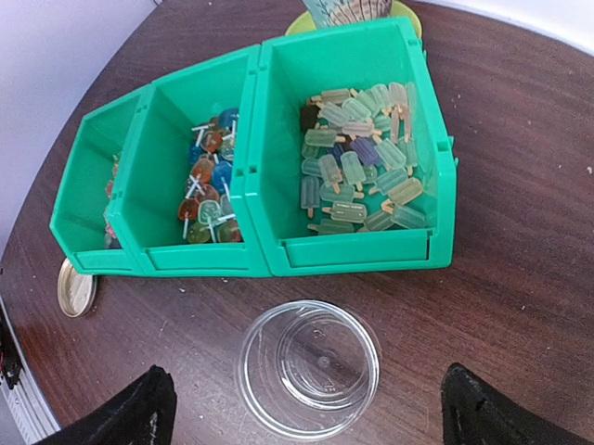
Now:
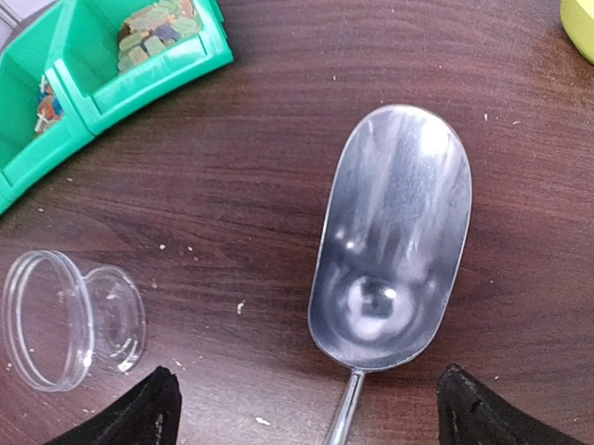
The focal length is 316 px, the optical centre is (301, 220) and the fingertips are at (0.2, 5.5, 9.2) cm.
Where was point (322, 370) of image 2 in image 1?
out of view
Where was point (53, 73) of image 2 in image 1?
[241, 203]
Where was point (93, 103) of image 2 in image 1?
[285, 252]
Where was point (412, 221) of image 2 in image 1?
out of view
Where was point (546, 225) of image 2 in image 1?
out of view
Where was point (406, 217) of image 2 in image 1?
out of view
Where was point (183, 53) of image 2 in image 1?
[403, 247]
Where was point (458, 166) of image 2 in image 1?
out of view
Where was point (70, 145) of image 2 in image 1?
[243, 273]
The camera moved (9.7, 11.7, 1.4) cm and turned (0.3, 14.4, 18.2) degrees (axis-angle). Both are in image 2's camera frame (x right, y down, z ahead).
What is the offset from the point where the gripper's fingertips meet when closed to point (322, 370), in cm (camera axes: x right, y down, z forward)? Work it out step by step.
Match in image 1: out of view, so can't triangulate
Estimated depth ≈ 15.6 cm
Right of the camera ≈ 1.1 cm
Down from the camera ≈ 8.1 cm
From the fingertips = (right, down, depth) − fingertips = (1.1, 8.1, 15.6) − (0.2, 5.5, 9.2) = (0.9, 2.6, 6.4) cm
Would the fingertips close on that exact spot? no
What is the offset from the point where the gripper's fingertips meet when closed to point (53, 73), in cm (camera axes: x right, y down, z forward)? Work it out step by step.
Match in image 1: (241, 203)
Lens distortion: too large to triangulate
Estimated depth ≈ 16.1 cm
Right of the camera ≈ -18.0 cm
Down from the camera ≈ -10.7 cm
From the fingertips = (right, down, depth) − fingertips = (-18.0, -10.7, 16.1) − (0.2, 5.5, 9.2) = (-18.2, -16.2, 6.9) cm
Would the fingertips close on that exact spot? no
